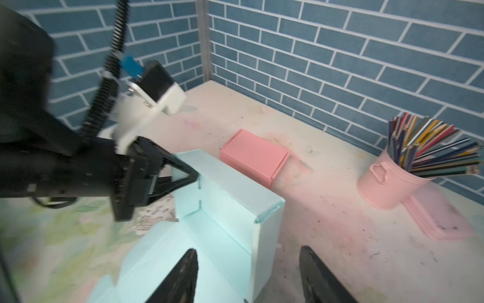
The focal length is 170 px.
Gripper pointing at the pink box at (x=249, y=154) with under 2 inches of offset from its axis? True or false?
=> False.
How much more must the gripper move forward for its fingers to be level with the pink box at (x=249, y=154)?
=> 13 inches.
